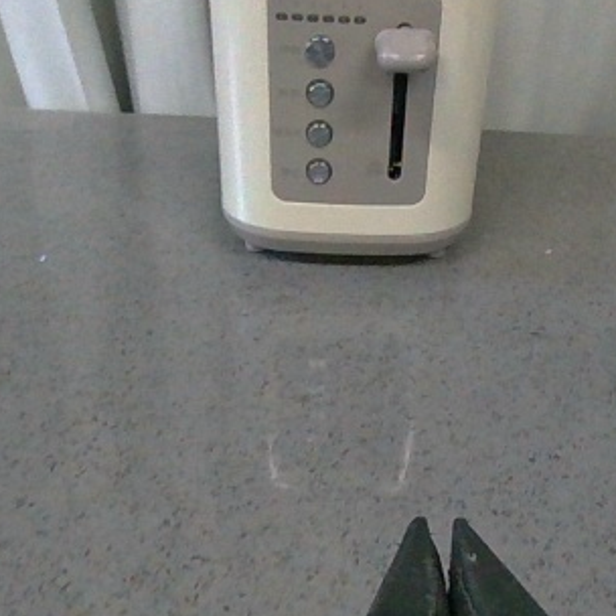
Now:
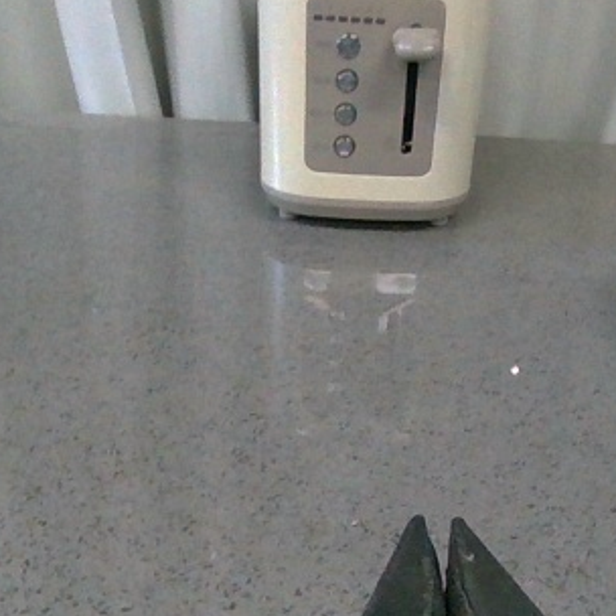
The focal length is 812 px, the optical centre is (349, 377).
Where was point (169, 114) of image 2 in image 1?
[127, 108]
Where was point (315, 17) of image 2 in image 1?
[278, 15]
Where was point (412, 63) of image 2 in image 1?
[399, 74]
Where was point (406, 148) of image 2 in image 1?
[394, 173]
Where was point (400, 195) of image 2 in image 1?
[388, 227]
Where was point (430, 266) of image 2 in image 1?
[424, 316]
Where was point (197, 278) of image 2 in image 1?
[141, 340]
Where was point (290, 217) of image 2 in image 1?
[258, 251]
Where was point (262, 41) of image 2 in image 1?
[215, 43]
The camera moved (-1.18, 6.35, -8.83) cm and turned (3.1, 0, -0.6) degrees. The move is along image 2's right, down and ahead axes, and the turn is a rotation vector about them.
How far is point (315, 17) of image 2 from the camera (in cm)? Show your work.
Match in image 1: (278, 15)
Lens distortion: small
Corrected for the turn = (278, 15) rotated by (-3.1, 0, 0.6) degrees = (283, 66)
Parallax in y = 66 - 17 = 49 px
Pixels from centre = 66 - 377 = -311 px
Depth = (focal length * move down - pixels from centre * move ahead) / parallax = (812 * 6.35 - (-311) * (-8.83)) / 49 = (5156.2 - 2746.13) / 49 = 2410.07 / 49 = 49.2 cm
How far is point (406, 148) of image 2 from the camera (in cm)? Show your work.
Match in image 1: (394, 173)
Lens distortion: small
Corrected for the turn = (394, 173) rotated by (-3.1, 0, 0.6) degrees = (395, 220)
Parallax in y = 220 - 148 = 72 px
Pixels from centre = 220 - 377 = -157 px
Depth = (focal length * move down - pixels from centre * move ahead) / parallax = (812 * 6.35 - (-157) * (-8.83)) / 72 = (5156.2 - 1386.31) / 72 = 3769.89 / 72 = 52.4 cm
